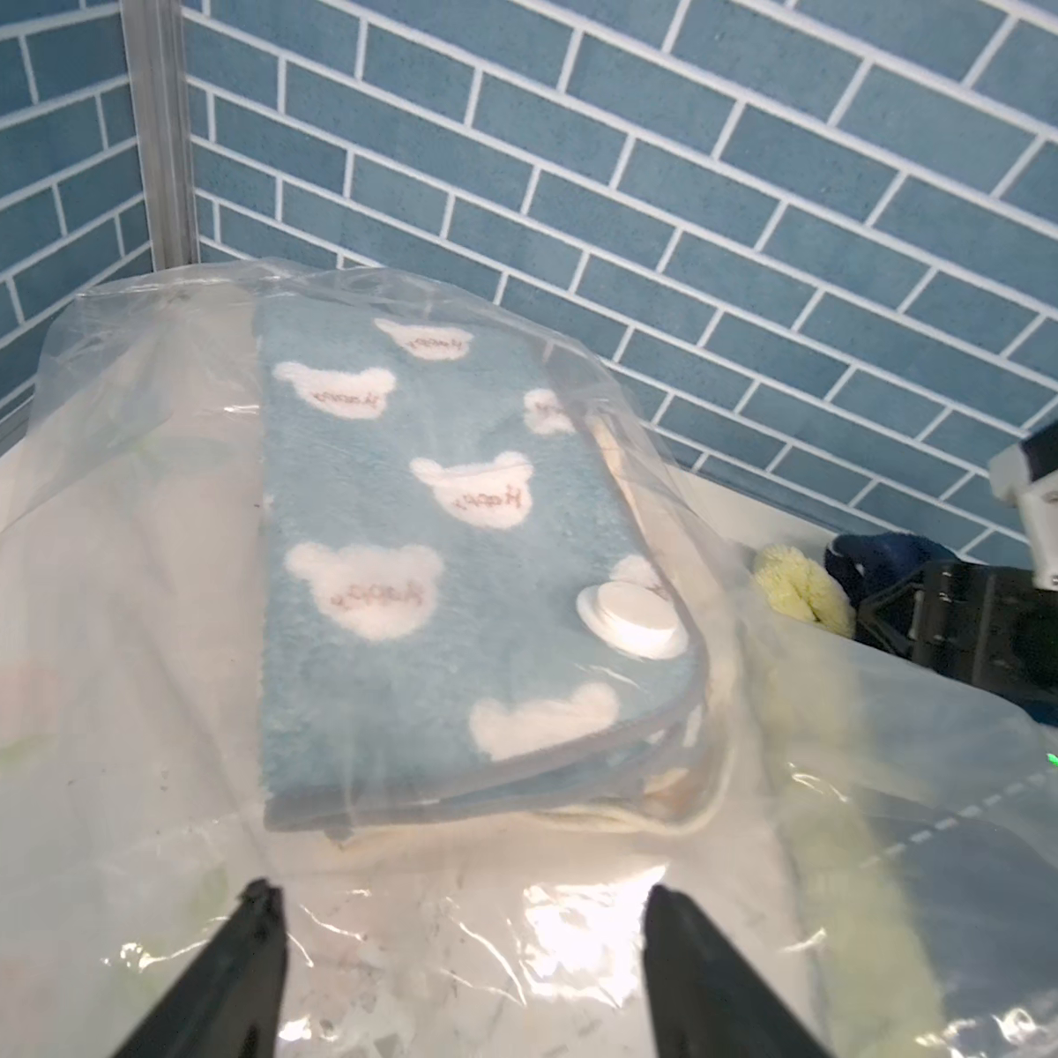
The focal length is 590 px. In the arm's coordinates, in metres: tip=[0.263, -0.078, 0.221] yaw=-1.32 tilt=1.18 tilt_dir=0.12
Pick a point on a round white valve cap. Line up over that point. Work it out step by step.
Round white valve cap: at (625, 611)
Spot straight below the gripper: (317, 1019)
Offset right in the picture ≈ 0.122 m
Offset up in the picture ≈ 0.154 m
Picture right, in the arm's axes = (cos(yaw), sin(yaw)) = (cos(-1.32), sin(-1.32)) = (0.248, -0.969)
Picture up, in the arm's axes = (-sin(yaw), cos(yaw)) = (0.969, 0.248)
Move = offset right × picture right + offset up × picture up = 0.122 × (0.248, -0.969) + 0.154 × (0.969, 0.248) = (0.179, -0.080) m
Goal = tip + move = (0.263, -0.078) + (0.179, -0.080) = (0.442, -0.158) m
Length of the move = √(0.179² + (-0.080)²) = 0.196 m
Lined up to begin with (within 0.02 m)? 0.196 ≥ 0.02, so no
